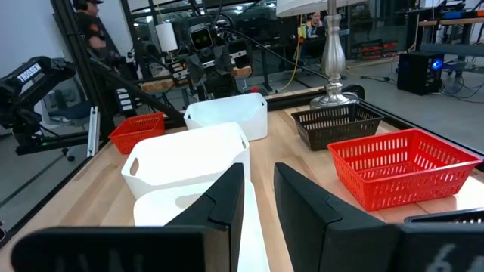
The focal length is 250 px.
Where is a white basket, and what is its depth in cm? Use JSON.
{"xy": [240, 109], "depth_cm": 67.2}
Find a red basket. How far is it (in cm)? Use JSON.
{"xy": [397, 180], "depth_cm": 31.3}
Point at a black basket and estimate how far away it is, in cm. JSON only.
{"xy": [358, 125], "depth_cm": 48.3}
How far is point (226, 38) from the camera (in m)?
0.55
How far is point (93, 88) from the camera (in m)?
0.71
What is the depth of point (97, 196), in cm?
46.6
